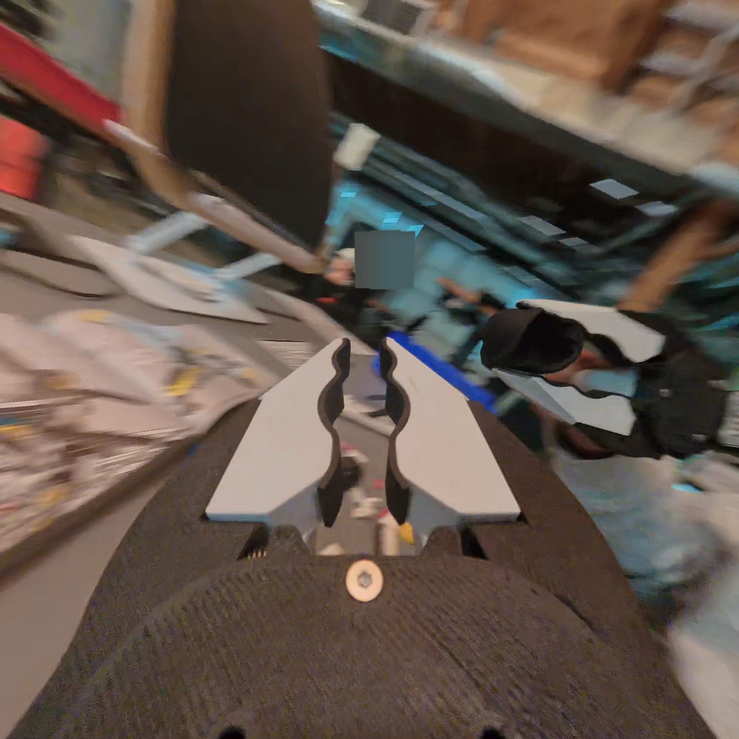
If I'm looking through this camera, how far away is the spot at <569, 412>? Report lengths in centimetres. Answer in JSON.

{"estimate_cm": 21}

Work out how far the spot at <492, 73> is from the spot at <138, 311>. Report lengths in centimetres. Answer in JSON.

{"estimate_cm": 323}

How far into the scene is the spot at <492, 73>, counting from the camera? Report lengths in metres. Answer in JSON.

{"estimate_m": 2.37}

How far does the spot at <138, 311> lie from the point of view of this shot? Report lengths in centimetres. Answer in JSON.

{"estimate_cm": 33}

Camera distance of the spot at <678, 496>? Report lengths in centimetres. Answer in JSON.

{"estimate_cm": 30}

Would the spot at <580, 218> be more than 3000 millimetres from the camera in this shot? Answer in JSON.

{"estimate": true}

